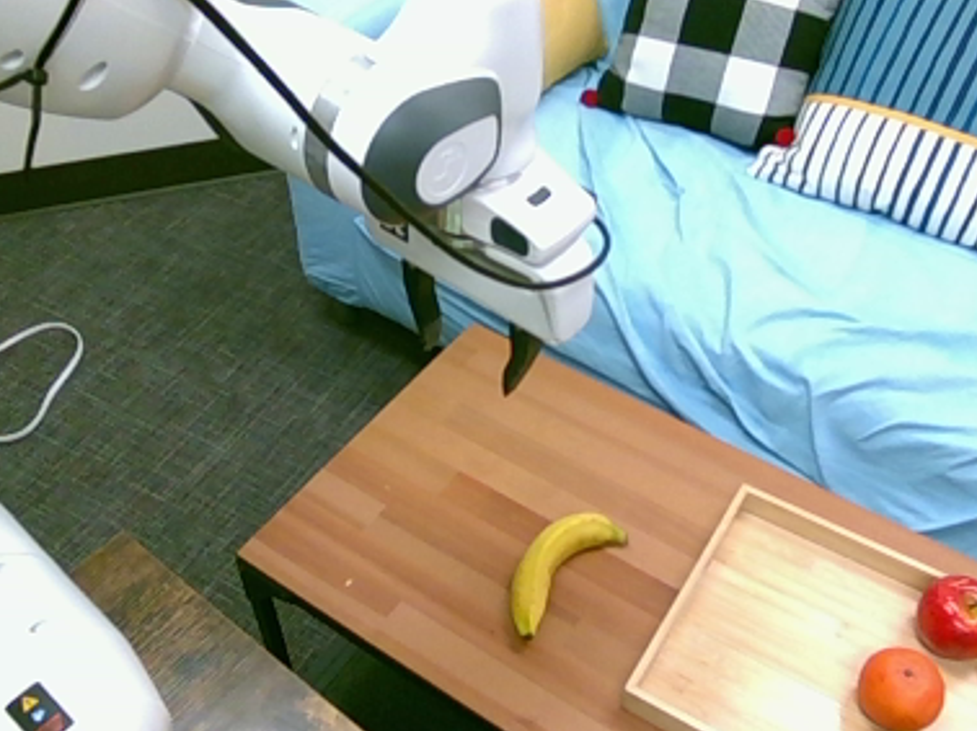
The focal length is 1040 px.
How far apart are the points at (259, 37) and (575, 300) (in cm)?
28.0
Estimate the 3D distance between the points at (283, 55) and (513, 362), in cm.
31.4
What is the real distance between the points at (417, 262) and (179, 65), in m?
0.437
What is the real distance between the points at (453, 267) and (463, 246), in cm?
2.7
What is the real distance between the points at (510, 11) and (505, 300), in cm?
22.8
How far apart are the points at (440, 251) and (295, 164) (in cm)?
18.2
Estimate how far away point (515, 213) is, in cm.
70.8
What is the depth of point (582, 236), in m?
0.740
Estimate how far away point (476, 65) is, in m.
0.625
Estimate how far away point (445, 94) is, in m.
0.605
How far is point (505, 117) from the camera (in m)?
0.641
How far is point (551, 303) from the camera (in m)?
0.752
